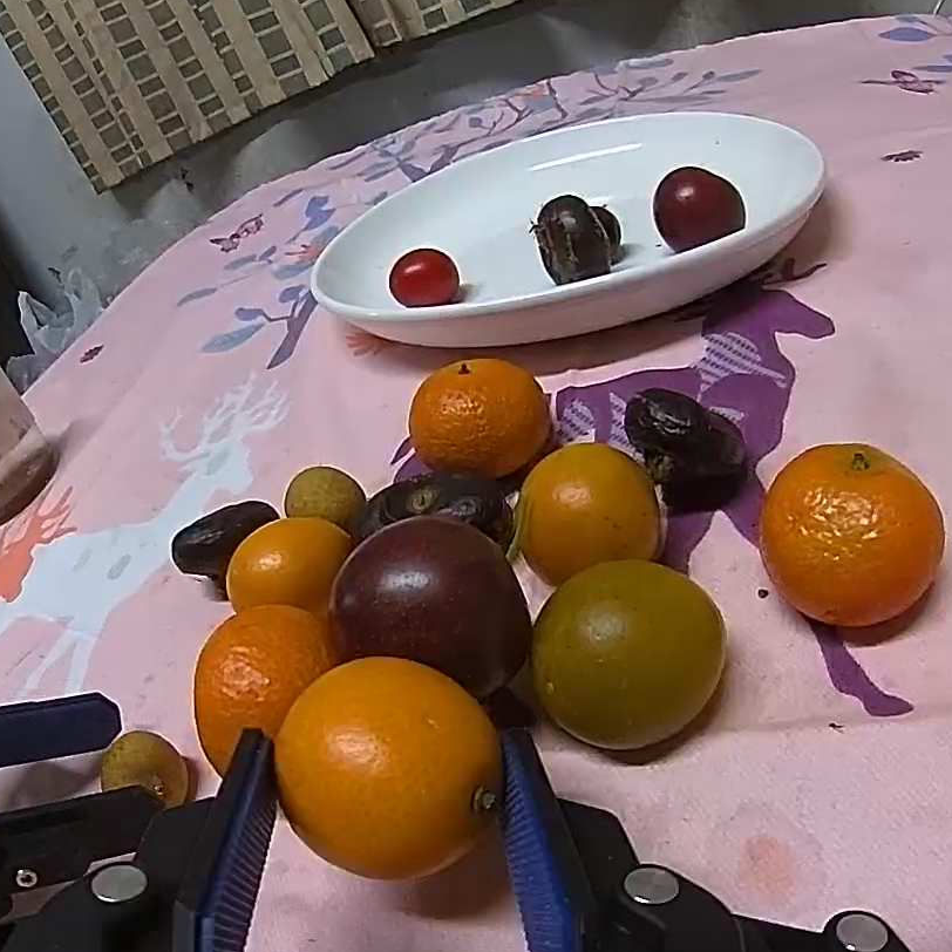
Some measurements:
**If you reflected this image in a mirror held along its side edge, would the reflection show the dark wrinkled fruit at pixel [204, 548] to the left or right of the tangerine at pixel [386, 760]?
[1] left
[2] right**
2

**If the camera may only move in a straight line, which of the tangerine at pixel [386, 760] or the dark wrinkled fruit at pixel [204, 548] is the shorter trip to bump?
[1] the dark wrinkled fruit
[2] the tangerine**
2

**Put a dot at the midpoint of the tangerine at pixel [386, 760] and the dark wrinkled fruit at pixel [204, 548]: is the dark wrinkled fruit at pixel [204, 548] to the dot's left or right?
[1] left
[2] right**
1

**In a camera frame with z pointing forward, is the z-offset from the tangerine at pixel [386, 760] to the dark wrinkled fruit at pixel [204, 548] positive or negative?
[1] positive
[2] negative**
1

